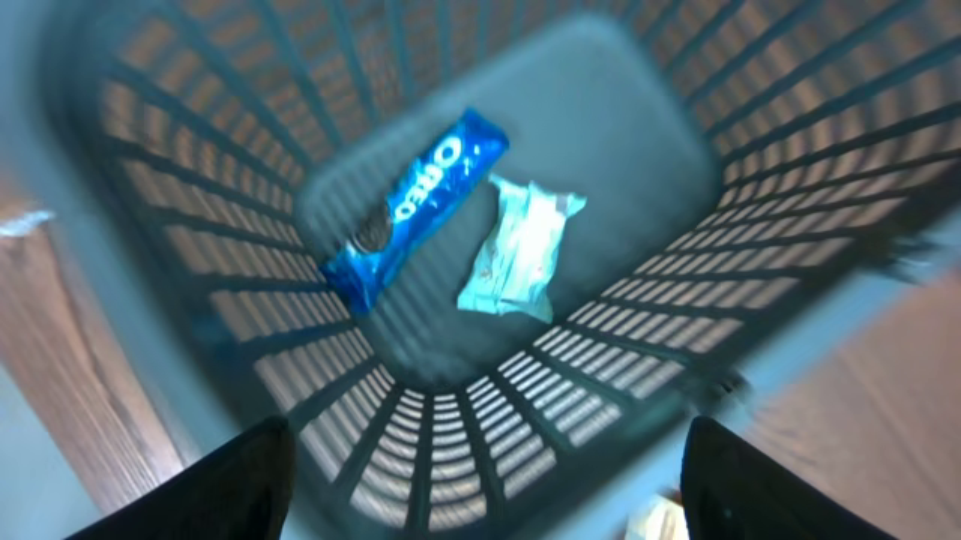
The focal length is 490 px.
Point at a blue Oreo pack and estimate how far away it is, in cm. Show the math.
Position in the image: (442, 177)
Edges: (340, 293), (490, 123)
Apparent span = sqrt((490 - 340)**2 + (293 - 123)**2) = 227 px
Real span ~ 18.9 cm
Depth = focal length * real span / apparent span = 490 * 18.9 / 227 = 40.8 cm
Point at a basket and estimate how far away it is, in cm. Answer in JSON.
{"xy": [742, 120], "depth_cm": 40.6}
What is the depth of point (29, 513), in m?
0.41
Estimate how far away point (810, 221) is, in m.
0.29
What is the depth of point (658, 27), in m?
0.42
